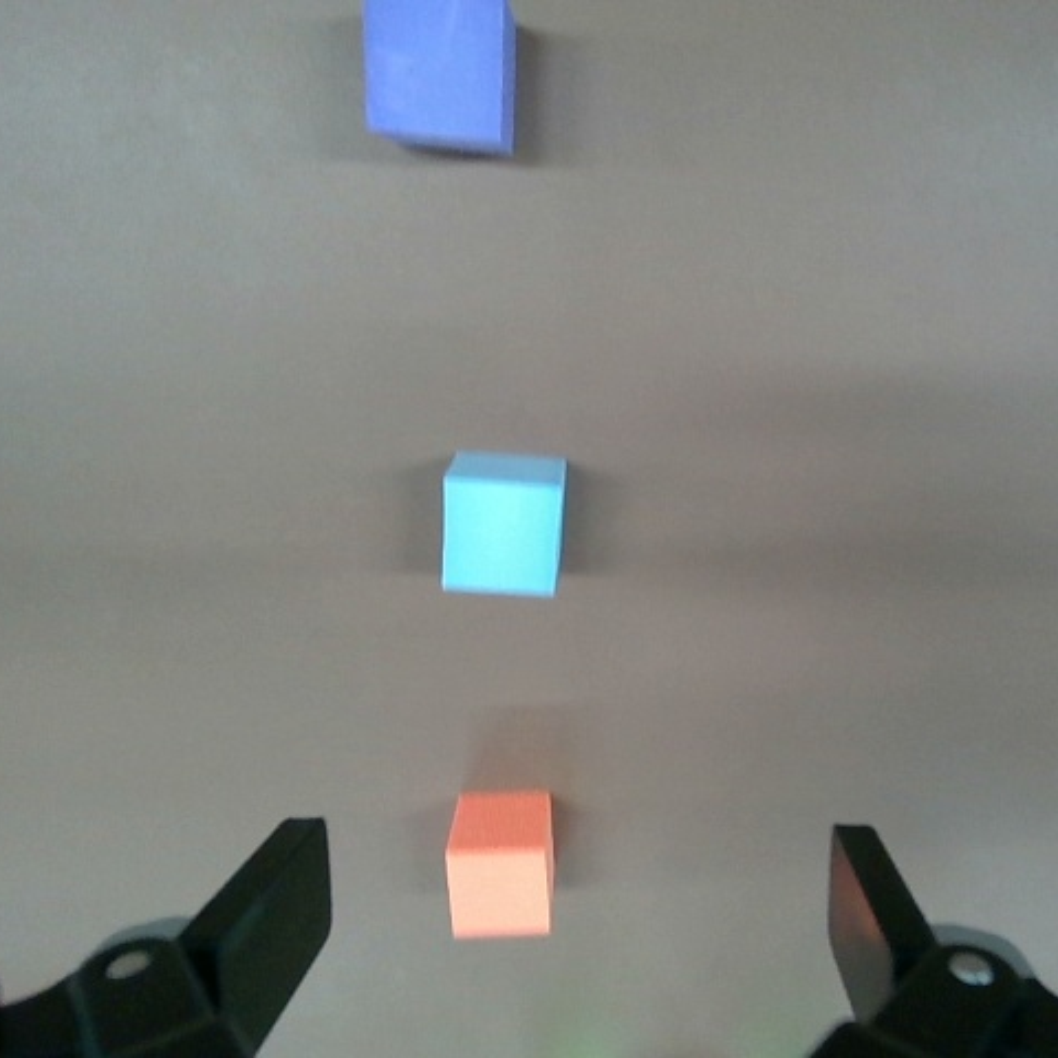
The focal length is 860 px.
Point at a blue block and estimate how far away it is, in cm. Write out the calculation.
Position in the image: (441, 56)
Endpoints: (366, 77), (514, 77)
Apparent size = 514 - 366 = 148 px
Actual size ≈ 6.4 cm
Depth = focal length × actual size / apparent size = 860 × 6.4 / 148 = 37.2 cm
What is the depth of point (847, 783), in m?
0.579
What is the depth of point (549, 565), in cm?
44.8
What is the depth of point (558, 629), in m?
0.527
